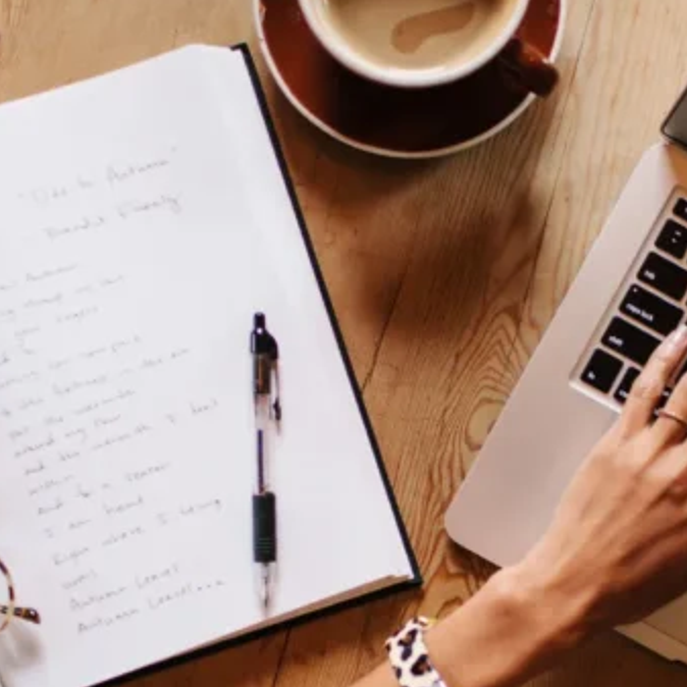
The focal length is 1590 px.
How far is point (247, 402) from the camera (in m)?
0.799
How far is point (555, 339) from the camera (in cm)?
79.2
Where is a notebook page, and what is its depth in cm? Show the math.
Position in the image: (121, 365)
Edge pixels: (17, 102), (231, 628)
Apparent size = √((231 - 17)² + (628 - 102)²) = 568 px
Physical size ≈ 28.4 cm
Distance from the camera = focal length · physical size / apparent size = 1590 · 28.4 / 568 = 79.5 cm
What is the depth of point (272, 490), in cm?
79.4
